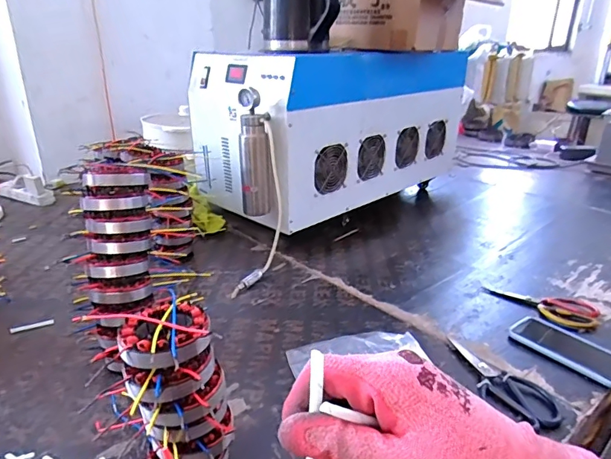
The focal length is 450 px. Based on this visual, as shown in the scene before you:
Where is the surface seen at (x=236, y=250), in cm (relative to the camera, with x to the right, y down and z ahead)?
(-15.7, 4.9, 103.1)

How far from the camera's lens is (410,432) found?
0.689ft

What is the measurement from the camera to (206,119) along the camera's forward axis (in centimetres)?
113.3

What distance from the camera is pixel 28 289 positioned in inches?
34.39

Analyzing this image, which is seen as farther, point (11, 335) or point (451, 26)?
point (451, 26)

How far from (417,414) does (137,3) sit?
5.436 ft

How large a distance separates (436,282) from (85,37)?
1289 millimetres

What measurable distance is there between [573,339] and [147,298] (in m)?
0.684

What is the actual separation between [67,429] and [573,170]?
1.719 metres

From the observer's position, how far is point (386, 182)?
1239 mm

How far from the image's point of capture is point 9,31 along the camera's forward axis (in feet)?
4.325

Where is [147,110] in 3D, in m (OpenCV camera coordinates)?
(-0.573, -0.429, 1.637)

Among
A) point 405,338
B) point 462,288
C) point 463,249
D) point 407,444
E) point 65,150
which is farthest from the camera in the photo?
point 65,150

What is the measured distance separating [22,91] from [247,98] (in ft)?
2.995

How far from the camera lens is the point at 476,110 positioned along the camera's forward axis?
2552 mm

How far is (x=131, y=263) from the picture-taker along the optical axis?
25.62 inches

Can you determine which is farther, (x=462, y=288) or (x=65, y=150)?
(x=65, y=150)

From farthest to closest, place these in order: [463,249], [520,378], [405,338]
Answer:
[463,249]
[405,338]
[520,378]

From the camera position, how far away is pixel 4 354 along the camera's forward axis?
697 millimetres

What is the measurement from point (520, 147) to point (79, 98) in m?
1.718

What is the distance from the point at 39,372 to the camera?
66.2 centimetres

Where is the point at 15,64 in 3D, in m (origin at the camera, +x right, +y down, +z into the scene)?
(-0.871, -0.497, 1.363)

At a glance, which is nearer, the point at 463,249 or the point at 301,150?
the point at 301,150
